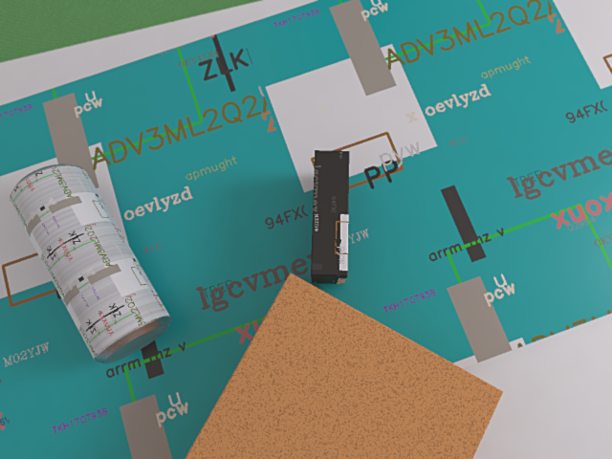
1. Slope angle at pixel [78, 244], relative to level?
about 16°
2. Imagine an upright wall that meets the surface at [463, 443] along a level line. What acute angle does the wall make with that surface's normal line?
about 0°
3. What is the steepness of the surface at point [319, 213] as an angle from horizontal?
about 0°
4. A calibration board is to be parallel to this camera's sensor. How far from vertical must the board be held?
about 78°
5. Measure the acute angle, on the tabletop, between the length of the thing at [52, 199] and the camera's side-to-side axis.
about 57°
